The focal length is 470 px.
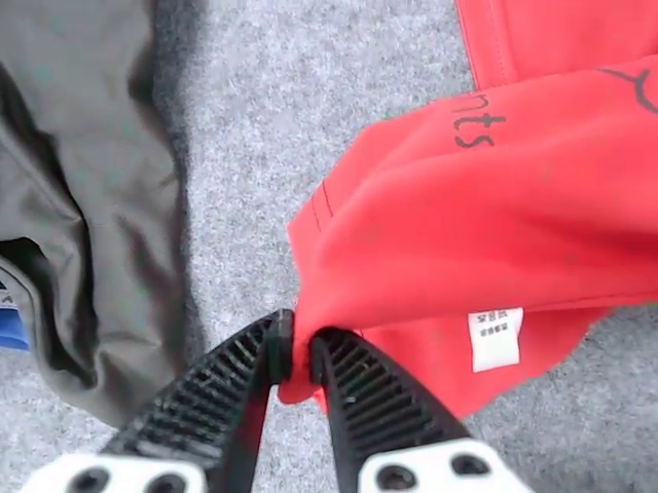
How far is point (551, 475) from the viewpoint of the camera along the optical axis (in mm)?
189

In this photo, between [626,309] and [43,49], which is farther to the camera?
[43,49]

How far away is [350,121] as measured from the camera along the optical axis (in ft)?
0.681

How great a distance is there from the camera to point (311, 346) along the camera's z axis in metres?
0.123

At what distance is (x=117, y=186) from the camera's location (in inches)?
8.32

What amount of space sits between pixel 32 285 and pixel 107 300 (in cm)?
3.7

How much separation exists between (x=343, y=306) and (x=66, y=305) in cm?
14.5

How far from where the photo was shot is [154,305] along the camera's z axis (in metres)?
0.205

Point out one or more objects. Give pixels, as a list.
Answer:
- red shirt (494, 217)

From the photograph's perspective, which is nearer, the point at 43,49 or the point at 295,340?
the point at 295,340

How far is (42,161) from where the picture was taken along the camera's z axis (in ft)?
0.705

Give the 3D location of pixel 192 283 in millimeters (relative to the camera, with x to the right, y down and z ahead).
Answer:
(-59, 20, 220)

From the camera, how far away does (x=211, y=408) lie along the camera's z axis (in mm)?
91

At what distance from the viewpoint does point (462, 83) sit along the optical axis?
19.9cm

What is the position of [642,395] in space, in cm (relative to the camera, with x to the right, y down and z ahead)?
(12.8, 6.1, 18.4)

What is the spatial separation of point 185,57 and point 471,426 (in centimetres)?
21.0

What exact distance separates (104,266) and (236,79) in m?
0.104
